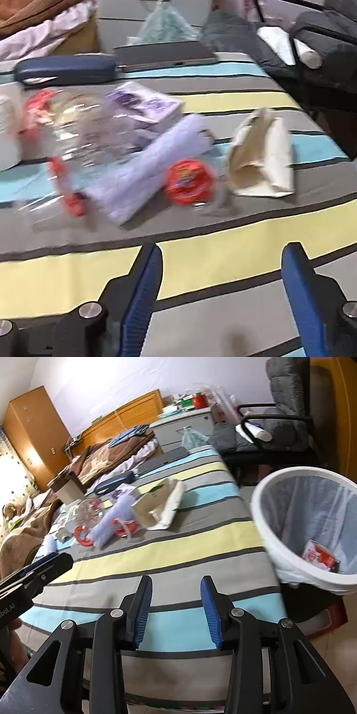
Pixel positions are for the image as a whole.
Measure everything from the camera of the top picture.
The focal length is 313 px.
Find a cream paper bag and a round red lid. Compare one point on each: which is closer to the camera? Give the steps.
Cream paper bag: pixel (260, 153), depth ≈ 27.1 cm
Round red lid: pixel (189, 182), depth ≈ 23.4 cm
Compare the depths: 23.4 < 27.1
Closer to the camera: round red lid
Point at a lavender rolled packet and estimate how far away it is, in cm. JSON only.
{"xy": [151, 168], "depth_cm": 22.3}
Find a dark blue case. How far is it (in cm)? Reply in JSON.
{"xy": [64, 69], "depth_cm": 34.5}
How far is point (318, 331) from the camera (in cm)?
7.2
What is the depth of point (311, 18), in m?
0.851
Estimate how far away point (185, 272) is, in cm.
19.9
